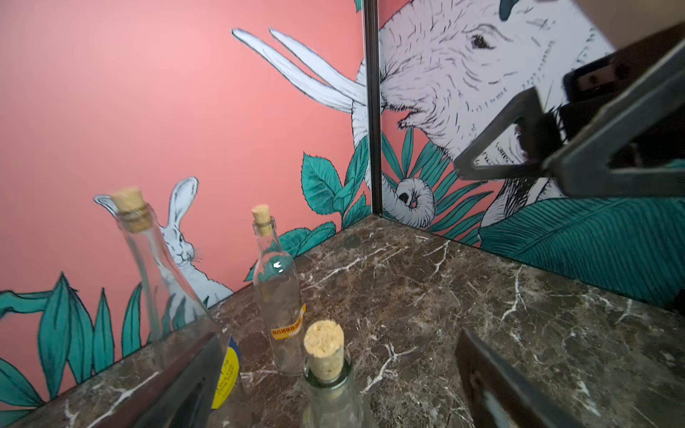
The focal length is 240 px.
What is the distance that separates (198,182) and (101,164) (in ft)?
0.507

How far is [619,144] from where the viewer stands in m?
0.084

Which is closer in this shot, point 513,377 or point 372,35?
point 513,377

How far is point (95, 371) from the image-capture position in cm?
46.1

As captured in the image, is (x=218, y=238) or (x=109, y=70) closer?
(x=109, y=70)

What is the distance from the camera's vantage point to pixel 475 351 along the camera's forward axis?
0.265ft

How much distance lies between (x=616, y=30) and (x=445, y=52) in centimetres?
30.7

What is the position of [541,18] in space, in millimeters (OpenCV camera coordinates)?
(415, -358, 485)

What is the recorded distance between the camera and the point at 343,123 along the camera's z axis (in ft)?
2.576

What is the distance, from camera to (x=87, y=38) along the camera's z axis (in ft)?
1.247

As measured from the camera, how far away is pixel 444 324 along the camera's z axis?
1.491 ft

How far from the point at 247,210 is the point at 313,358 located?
54.3 cm

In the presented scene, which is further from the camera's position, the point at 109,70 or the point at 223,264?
the point at 223,264

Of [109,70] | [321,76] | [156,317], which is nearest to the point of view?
[156,317]

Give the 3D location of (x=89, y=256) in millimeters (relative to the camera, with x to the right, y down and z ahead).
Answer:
(-441, 84, 428)

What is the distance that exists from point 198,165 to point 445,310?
1.942ft

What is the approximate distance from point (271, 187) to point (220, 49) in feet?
1.008

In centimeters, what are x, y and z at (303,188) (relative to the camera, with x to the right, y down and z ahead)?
(-9.9, -5.4, 72.7)

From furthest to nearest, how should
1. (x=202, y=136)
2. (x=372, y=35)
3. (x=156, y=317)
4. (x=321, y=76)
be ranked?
1. (x=372, y=35)
2. (x=321, y=76)
3. (x=202, y=136)
4. (x=156, y=317)

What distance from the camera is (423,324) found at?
0.459m

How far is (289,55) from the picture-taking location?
0.621 metres

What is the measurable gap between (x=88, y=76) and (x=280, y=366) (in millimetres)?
542

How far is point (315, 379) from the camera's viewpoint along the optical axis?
134 millimetres
